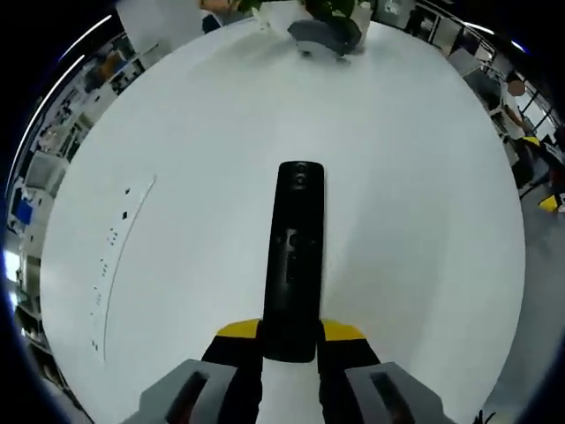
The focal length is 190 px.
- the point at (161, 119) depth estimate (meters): 0.209
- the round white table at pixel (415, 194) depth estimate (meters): 0.158
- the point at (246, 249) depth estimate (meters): 0.149
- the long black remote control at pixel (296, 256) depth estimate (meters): 0.120
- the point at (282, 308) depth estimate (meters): 0.109
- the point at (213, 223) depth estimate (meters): 0.156
